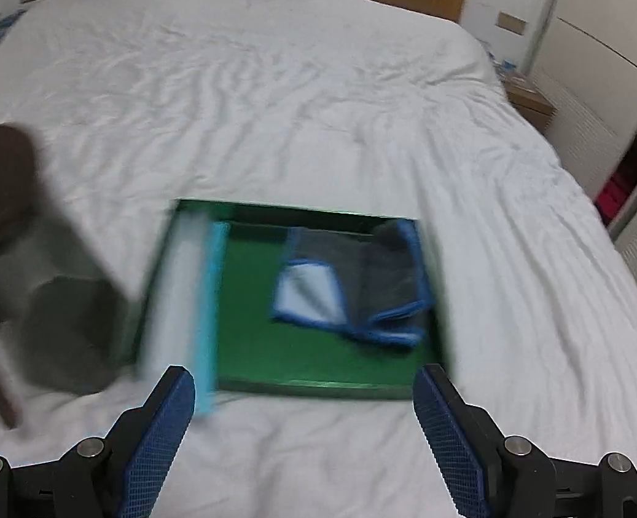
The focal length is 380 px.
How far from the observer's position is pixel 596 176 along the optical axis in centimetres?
126.5

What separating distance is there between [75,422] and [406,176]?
552 millimetres

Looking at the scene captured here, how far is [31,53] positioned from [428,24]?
4.126 feet

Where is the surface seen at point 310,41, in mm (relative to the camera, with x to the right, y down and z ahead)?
(-17, -614, 948)

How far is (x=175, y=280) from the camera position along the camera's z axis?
0.37 m

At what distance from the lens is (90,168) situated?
1.585ft

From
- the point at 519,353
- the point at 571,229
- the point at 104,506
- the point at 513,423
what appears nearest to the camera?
the point at 104,506

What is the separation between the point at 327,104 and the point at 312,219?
0.34 m

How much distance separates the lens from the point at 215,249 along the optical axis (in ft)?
1.41

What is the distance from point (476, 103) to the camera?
859 millimetres

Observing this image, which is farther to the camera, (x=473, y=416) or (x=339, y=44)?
(x=339, y=44)

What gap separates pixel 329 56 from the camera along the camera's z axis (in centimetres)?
89.8

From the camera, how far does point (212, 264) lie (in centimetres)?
40.7

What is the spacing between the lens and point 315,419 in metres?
0.32

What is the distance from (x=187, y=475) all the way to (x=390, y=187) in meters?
0.46

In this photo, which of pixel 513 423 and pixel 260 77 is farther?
pixel 260 77

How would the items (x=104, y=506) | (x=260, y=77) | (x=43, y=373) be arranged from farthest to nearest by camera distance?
(x=260, y=77) > (x=43, y=373) > (x=104, y=506)

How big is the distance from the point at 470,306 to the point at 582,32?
1.66 meters

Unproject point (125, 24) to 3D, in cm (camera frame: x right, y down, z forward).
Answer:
(-57.2, -71.6, 87.4)

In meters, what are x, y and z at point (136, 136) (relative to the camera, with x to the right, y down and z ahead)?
(-0.296, -0.203, 0.549)

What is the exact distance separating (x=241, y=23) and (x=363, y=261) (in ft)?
3.05

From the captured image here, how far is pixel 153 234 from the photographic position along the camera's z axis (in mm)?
428

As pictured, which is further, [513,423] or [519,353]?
[519,353]
